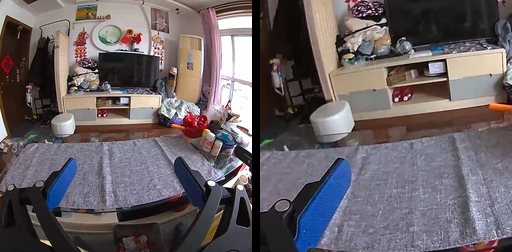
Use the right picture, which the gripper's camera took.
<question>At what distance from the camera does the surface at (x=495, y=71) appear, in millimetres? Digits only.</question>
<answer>1534</answer>
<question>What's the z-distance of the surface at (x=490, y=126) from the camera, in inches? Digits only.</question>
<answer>25</answer>
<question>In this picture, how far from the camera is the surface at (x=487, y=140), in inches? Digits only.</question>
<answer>23</answer>
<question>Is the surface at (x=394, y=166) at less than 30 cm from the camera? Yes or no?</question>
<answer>no</answer>
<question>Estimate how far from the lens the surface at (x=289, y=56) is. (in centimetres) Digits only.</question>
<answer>218</answer>
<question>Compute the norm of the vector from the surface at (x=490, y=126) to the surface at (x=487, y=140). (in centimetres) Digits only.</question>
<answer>9</answer>
